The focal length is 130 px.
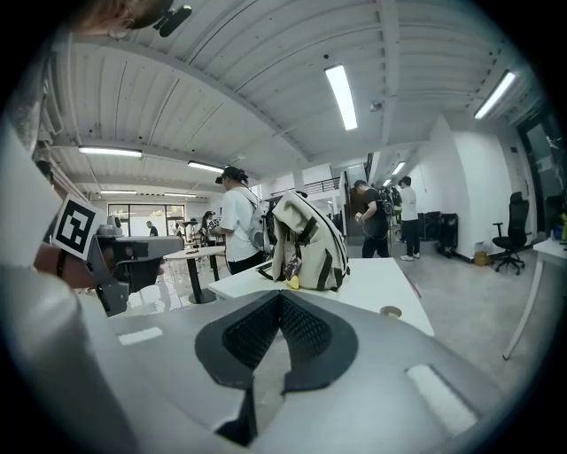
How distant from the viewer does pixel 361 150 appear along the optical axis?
8.980 feet

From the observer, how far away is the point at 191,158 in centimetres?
255.1

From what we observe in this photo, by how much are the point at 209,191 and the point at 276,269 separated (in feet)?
15.75

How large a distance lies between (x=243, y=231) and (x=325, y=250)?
0.73 meters

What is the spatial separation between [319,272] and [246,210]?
0.77 metres

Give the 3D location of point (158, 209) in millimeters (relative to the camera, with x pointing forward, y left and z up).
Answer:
(4149, 4912, 631)

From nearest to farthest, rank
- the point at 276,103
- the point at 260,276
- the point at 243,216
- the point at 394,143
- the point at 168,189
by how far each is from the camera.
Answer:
the point at 260,276 < the point at 243,216 < the point at 276,103 < the point at 394,143 < the point at 168,189

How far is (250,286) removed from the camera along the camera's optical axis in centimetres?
53.2

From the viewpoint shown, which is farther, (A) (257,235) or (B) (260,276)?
(A) (257,235)

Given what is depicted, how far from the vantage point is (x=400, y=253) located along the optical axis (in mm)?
2575

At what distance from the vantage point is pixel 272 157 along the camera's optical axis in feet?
10.97

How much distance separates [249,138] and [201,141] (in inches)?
38.86

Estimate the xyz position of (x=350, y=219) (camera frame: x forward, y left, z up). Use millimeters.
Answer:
(4669, -2555, 230)

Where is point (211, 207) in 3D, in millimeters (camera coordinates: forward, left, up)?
(4802, 2744, 720)

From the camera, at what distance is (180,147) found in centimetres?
218.8

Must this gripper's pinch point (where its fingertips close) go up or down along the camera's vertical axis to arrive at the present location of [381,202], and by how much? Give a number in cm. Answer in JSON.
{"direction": "up", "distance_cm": 35.5}

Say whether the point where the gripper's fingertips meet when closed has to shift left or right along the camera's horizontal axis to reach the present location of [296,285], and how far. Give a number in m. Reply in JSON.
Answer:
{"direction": "right", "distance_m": 0.057}

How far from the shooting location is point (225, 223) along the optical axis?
37.20 inches

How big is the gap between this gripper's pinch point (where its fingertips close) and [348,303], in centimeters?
34.9

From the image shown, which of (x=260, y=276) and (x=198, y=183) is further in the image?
(x=198, y=183)

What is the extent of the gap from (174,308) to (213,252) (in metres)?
1.05

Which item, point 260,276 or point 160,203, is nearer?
point 260,276

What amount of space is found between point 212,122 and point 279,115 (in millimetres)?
1156

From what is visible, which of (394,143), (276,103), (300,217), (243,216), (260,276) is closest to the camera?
(300,217)

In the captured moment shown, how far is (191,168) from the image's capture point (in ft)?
10.27

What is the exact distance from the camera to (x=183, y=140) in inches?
79.33

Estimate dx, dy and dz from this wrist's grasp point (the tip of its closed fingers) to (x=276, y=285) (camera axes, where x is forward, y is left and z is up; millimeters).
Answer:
(422, 15, -195)
